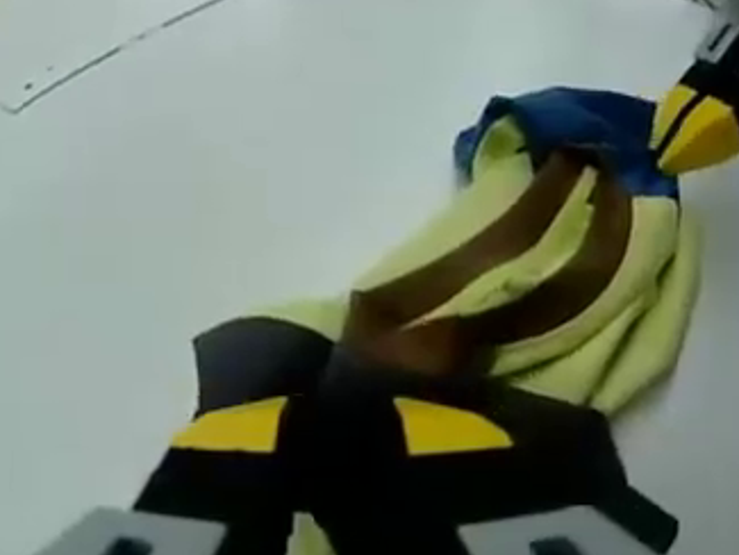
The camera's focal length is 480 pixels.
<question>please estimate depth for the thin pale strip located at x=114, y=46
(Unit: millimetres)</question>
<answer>The thin pale strip located at x=114, y=46 sits about 386 millimetres away.</answer>
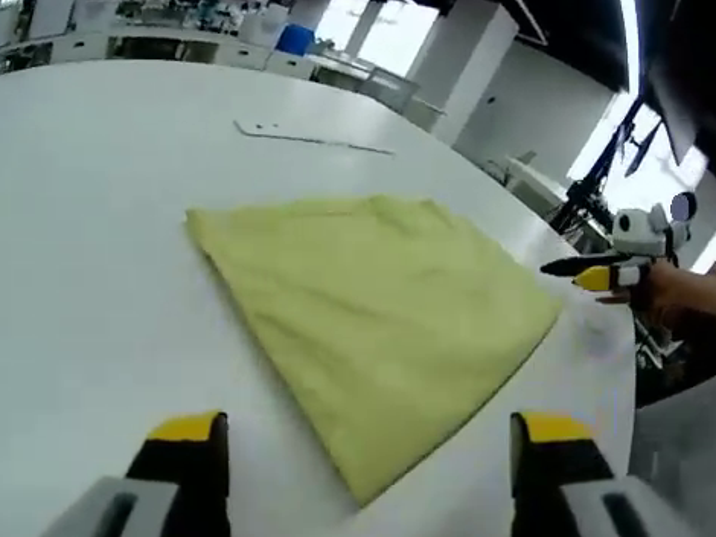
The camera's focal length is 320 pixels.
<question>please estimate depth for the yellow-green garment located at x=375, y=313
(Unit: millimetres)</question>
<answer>The yellow-green garment located at x=375, y=313 sits about 212 millimetres away.</answer>
